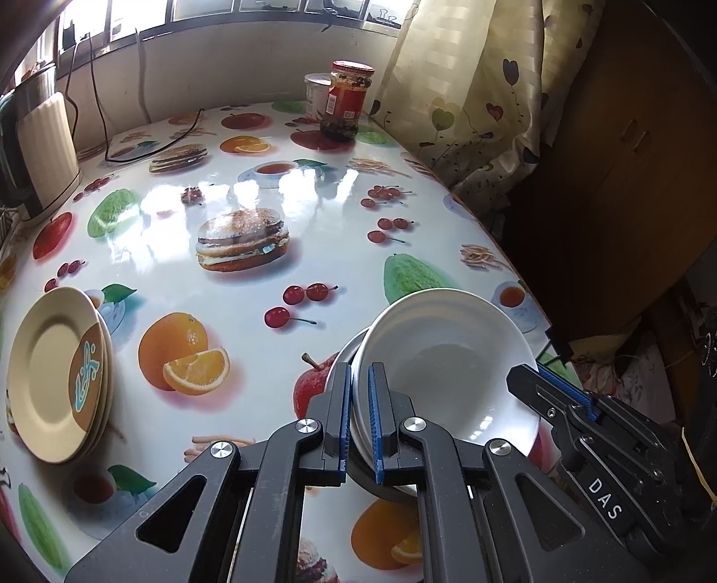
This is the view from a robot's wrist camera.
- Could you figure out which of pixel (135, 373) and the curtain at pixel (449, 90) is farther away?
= curtain at pixel (449, 90)
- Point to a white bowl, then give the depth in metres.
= (449, 363), 0.154 metres
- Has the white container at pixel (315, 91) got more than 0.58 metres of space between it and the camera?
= no
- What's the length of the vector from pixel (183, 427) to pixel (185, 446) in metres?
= 0.015
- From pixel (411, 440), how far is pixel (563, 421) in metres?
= 0.083
